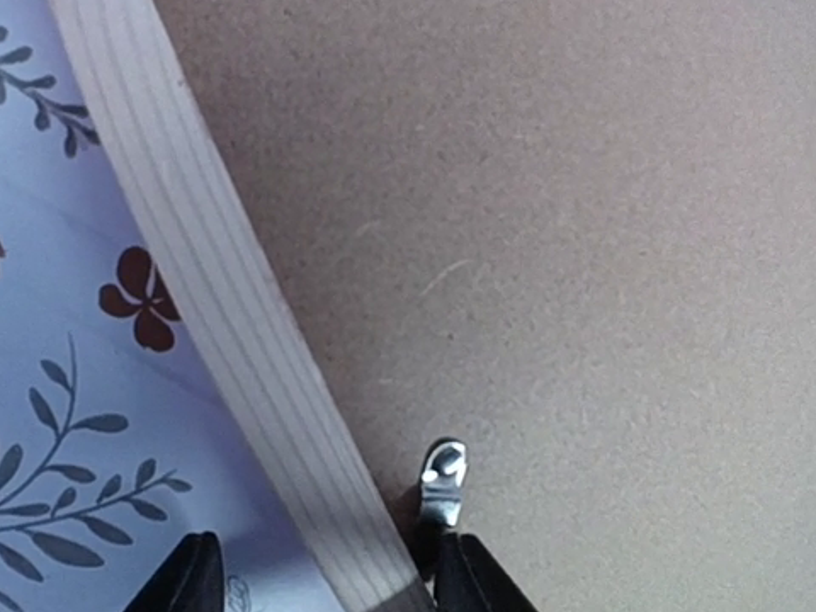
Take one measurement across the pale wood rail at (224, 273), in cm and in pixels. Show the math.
Real span ≈ 1.6 cm
Edges: (174, 297), (263, 256)
Span in pixels = sqrt((263 - 174)^2 + (297 - 256)^2) = 98 px
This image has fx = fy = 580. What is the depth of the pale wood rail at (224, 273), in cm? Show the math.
Depth = focal length * real span / span in pixels = 580 * 1.6 / 98 = 9.5 cm
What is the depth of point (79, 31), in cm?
8.6
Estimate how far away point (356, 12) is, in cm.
10.3
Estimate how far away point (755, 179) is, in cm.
13.3
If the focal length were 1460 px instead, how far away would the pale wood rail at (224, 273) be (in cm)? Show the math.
Depth = focal length * real span / span in pixels = 1460 * 1.6 / 98 = 23.8 cm
